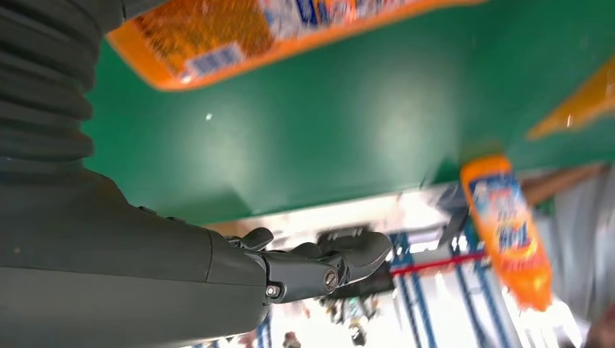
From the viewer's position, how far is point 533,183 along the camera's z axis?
2.603 feet

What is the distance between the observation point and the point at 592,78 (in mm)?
391

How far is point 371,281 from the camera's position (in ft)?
5.879
